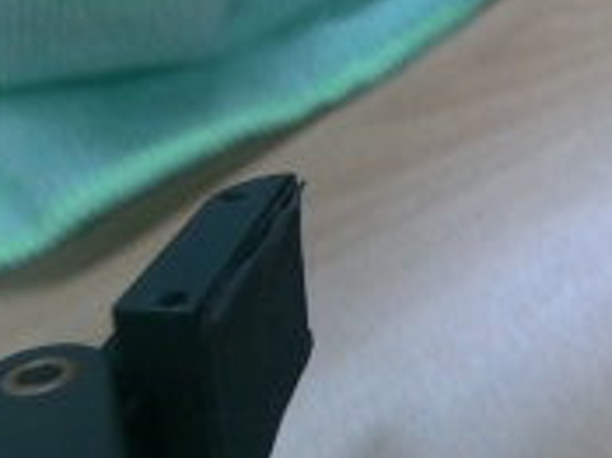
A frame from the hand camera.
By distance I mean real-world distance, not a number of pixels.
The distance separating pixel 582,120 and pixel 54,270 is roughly 4.9 in.
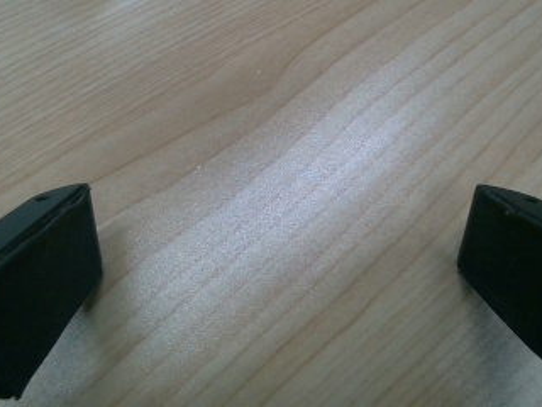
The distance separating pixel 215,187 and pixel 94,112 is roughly 1.8 in.
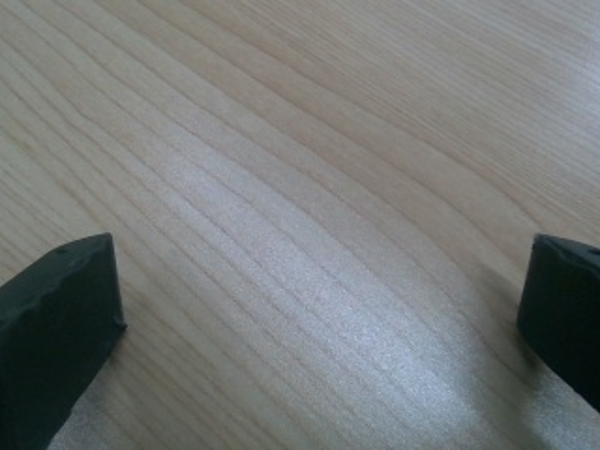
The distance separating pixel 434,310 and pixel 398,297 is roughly 0.4 in.
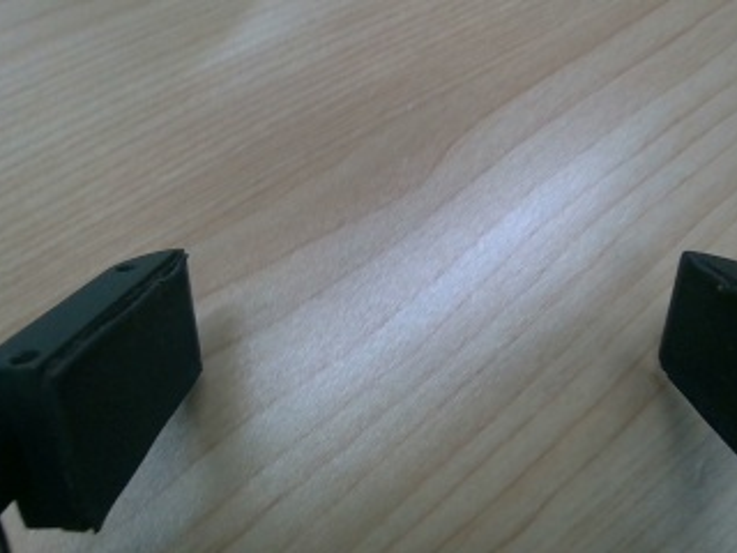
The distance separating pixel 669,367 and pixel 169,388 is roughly 3.6 in.
